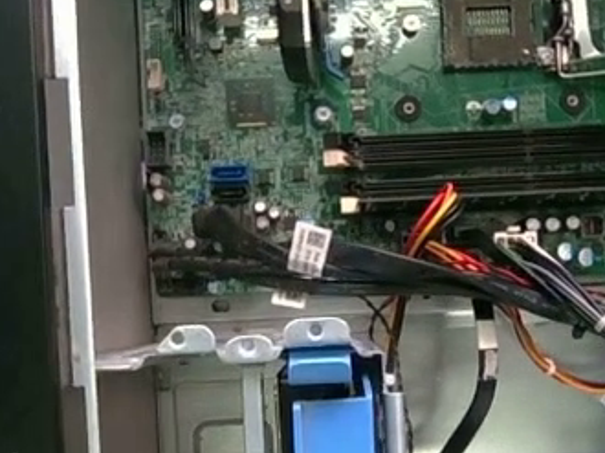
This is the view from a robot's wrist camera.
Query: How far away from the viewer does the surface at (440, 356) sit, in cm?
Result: 33.9 cm.
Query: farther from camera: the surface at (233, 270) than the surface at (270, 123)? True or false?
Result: False.
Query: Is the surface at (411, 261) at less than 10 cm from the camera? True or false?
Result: False.
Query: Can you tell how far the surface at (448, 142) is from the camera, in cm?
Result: 32.7 cm.
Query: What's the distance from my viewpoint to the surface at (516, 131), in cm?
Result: 32.6 cm.
